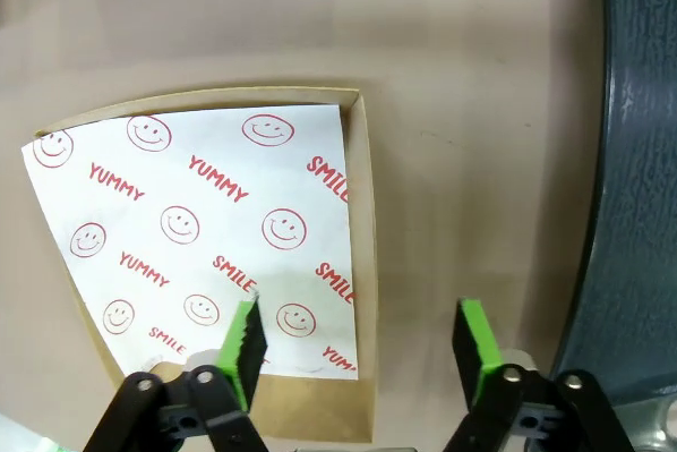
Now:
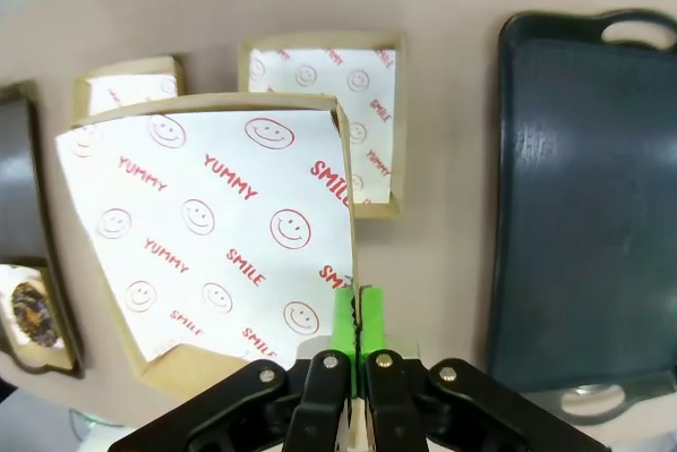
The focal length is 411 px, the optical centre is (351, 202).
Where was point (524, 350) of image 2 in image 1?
[629, 321]
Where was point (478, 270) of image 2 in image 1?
[548, 117]
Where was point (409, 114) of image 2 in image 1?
out of view
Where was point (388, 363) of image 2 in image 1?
on the gripper
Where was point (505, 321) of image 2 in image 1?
[603, 252]
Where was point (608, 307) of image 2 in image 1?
out of view
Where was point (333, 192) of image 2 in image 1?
moved
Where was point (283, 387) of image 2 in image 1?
on the gripper
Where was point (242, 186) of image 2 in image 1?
moved
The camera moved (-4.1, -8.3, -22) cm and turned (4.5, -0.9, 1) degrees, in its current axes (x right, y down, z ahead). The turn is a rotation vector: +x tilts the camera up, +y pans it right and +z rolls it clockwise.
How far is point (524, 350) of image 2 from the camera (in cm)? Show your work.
Match in image 1: (629, 321)
Lens distortion: too large to triangulate
Depth ≈ 36.7 cm
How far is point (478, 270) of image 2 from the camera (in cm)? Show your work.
Match in image 1: (548, 117)
Lens distortion: too large to triangulate
Depth ≈ 35.8 cm
